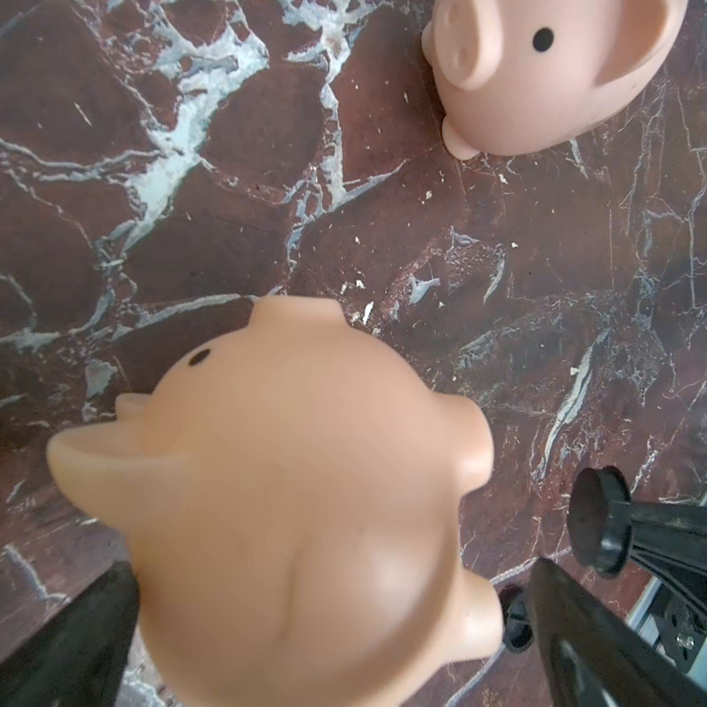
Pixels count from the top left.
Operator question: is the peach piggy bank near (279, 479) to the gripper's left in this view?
yes
